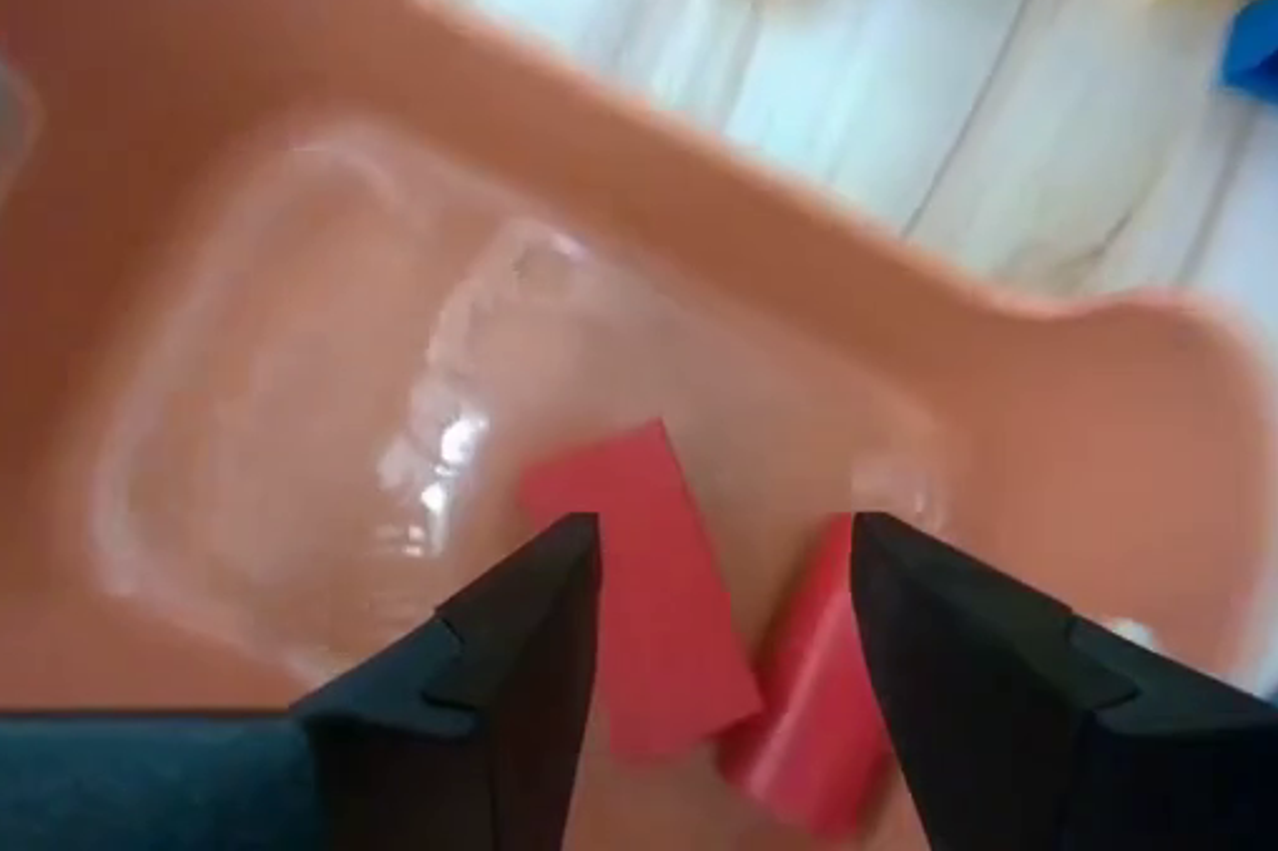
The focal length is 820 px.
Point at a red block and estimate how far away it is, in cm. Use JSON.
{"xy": [676, 681], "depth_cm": 15.5}
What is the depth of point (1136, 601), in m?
0.14
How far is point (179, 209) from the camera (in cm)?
16.1
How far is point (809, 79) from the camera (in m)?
0.20
